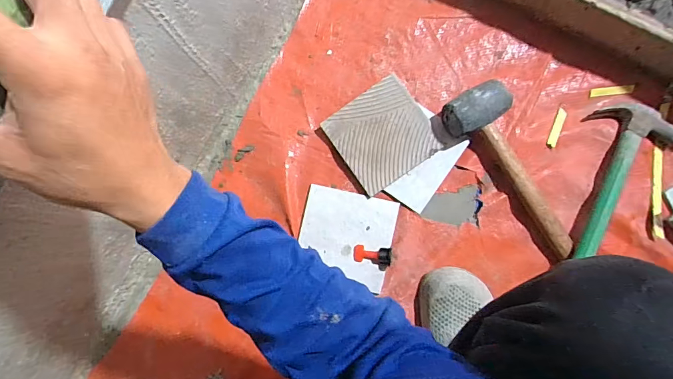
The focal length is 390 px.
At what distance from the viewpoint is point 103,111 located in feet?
0.644

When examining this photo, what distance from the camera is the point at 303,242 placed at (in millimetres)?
633

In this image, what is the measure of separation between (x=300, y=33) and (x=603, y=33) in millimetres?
466

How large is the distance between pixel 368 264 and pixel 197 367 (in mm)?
348

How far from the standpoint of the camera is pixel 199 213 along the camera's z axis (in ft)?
0.779

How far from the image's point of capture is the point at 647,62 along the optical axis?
22.04 inches

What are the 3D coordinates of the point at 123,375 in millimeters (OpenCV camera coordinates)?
(-371, 323, 670)

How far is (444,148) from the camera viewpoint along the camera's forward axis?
616 millimetres

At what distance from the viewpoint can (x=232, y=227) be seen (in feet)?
0.816

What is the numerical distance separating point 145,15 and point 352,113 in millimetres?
330

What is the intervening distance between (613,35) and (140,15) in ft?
2.048

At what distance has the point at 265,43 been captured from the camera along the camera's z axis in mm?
647

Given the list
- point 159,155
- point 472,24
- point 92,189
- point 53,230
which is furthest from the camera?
point 472,24

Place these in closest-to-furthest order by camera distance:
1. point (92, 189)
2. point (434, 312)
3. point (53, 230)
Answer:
point (92, 189) < point (53, 230) < point (434, 312)

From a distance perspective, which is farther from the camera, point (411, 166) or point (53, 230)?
point (411, 166)

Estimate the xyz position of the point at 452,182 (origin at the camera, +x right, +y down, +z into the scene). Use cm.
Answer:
(19.0, -1.2, 63.6)

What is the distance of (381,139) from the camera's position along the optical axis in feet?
2.066

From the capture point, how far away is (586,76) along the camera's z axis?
0.610 metres

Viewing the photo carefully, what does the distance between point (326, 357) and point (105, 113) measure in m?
0.225

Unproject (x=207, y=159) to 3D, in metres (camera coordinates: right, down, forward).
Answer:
(-0.222, -0.052, 0.666)

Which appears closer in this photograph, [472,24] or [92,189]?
[92,189]

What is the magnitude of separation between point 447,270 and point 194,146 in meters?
0.442

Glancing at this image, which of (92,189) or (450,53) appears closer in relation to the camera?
(92,189)
